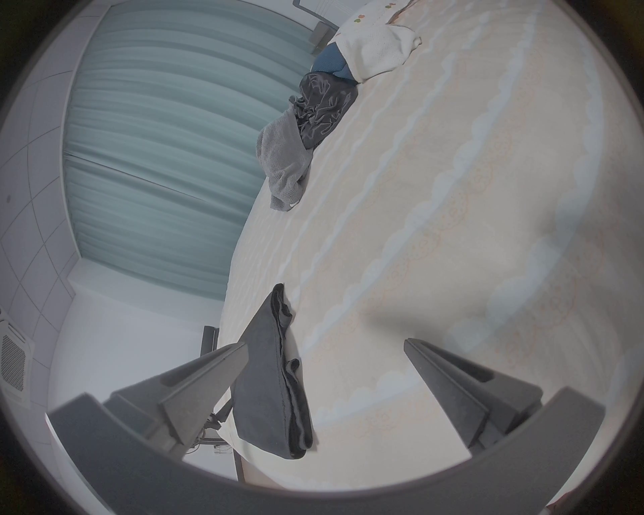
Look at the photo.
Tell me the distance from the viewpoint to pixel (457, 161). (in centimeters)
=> 9.3cm.
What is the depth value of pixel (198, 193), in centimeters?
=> 134.7cm.
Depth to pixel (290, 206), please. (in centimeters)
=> 35.4cm.
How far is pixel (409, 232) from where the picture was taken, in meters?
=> 0.117m.
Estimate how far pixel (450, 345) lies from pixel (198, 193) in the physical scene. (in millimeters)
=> 1870mm.
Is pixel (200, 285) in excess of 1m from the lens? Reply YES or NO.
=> YES.
